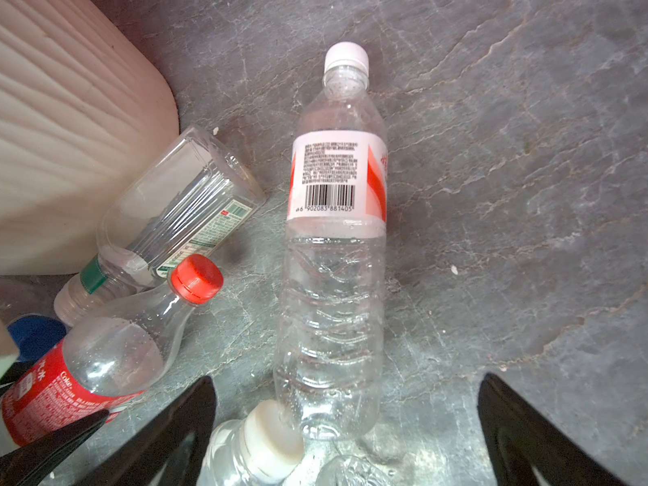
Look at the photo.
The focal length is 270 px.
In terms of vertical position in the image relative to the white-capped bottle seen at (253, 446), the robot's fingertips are further up.
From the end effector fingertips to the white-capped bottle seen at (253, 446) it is 9.8 cm.
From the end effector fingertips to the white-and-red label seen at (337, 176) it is 10.1 cm.
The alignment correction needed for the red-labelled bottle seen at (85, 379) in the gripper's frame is 14.7 cm left and 5.3 cm down.
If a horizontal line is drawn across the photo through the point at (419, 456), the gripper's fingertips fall above it.
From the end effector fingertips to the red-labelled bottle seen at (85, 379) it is 16.3 cm.
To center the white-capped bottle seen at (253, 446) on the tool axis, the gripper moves 4.9 cm left and 8.1 cm down.
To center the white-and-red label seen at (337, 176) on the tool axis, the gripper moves 0.1 cm left and 4.6 cm up.
